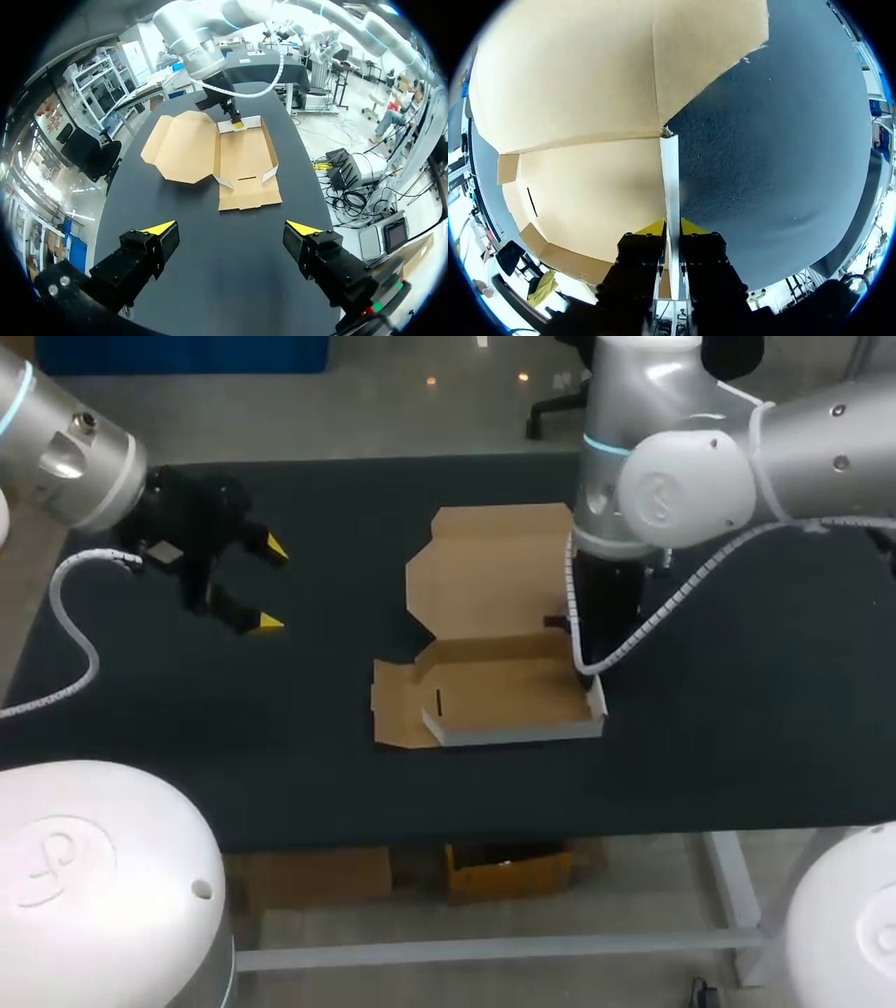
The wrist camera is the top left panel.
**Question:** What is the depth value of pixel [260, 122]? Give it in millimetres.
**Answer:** 451 millimetres

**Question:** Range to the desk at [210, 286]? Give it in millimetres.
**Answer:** 228 millimetres

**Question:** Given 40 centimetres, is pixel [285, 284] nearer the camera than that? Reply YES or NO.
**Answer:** YES

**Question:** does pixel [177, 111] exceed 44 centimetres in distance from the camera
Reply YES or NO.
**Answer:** YES

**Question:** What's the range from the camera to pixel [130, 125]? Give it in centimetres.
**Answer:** 250 centimetres

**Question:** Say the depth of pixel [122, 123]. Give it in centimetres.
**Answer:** 244 centimetres

